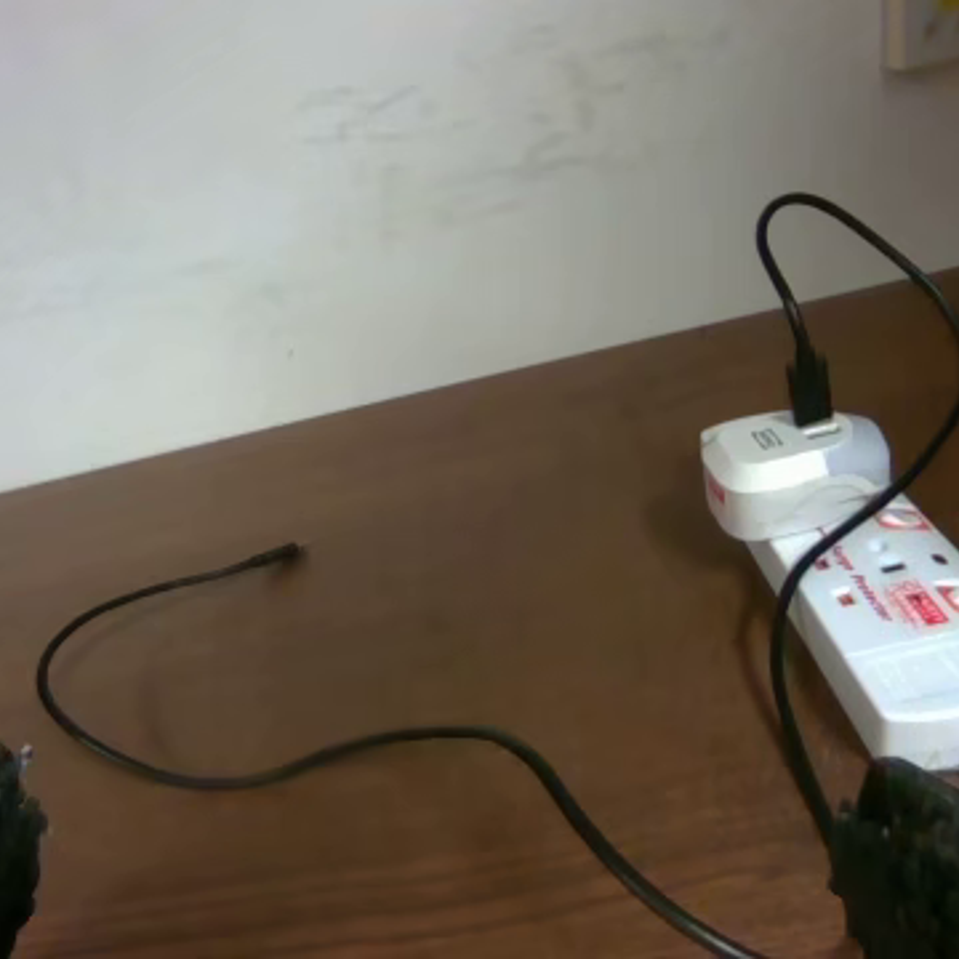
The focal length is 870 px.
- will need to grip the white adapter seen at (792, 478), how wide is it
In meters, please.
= 0.049
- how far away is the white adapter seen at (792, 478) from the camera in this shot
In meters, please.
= 0.340
